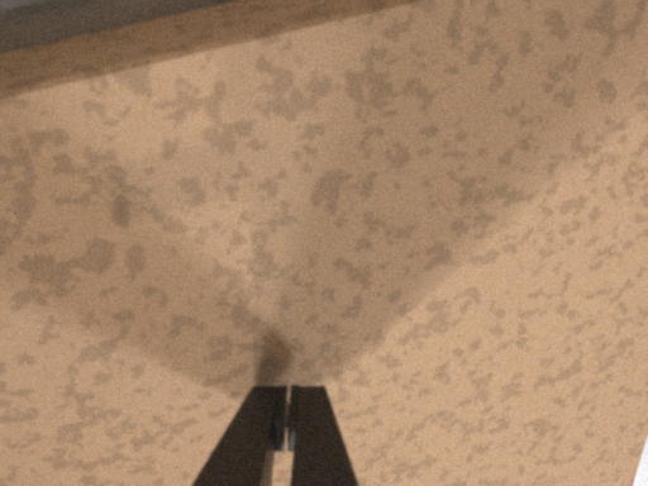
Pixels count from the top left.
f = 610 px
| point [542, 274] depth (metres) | 0.15 |
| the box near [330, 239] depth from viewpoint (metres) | 0.12 |
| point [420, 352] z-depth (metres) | 0.15 |
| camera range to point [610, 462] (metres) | 0.21 |
